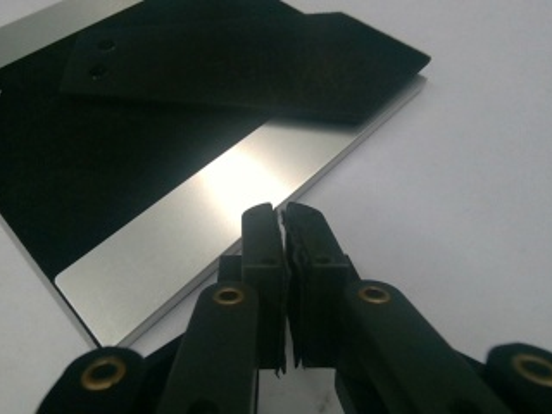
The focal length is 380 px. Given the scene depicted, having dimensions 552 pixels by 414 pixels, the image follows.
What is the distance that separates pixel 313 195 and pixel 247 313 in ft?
0.256

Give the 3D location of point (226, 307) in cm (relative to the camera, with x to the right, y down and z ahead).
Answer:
(-0.8, 1.7, 6.4)

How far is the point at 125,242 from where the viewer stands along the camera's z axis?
118 mm

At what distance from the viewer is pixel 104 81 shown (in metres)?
0.146

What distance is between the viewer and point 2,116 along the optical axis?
0.138 metres

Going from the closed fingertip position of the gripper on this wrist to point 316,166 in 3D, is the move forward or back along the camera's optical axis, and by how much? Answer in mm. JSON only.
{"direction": "forward", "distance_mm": 27}

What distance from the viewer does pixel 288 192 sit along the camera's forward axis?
5.21 inches

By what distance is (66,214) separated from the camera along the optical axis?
120mm

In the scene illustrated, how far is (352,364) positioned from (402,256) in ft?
0.217

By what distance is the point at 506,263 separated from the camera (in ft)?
0.418

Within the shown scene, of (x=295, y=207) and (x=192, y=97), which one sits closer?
(x=295, y=207)

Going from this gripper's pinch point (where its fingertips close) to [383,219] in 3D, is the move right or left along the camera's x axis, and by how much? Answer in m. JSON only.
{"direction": "right", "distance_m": 0.037}

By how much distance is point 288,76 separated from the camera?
0.153 meters

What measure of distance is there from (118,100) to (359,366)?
0.426 feet

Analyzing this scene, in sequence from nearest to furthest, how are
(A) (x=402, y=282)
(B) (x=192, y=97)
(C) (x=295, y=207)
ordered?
(C) (x=295, y=207) < (A) (x=402, y=282) < (B) (x=192, y=97)

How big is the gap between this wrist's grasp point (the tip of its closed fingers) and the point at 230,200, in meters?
0.024

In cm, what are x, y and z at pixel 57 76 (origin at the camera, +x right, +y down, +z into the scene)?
(-9.2, -5.5, 15.0)

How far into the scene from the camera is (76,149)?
0.132 meters

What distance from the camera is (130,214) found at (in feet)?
0.402

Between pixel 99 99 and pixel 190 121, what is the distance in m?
0.038

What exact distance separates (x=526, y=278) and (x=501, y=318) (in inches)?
0.70

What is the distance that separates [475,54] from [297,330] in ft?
0.557

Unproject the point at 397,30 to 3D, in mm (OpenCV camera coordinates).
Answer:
(60, -88, 190)

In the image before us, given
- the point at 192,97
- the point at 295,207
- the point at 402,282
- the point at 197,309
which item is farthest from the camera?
the point at 192,97

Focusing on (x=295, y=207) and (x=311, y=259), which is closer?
(x=311, y=259)

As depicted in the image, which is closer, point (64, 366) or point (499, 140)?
point (64, 366)

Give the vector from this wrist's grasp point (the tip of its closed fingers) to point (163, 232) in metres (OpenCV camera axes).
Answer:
(-0.038, 0.002, 0.009)
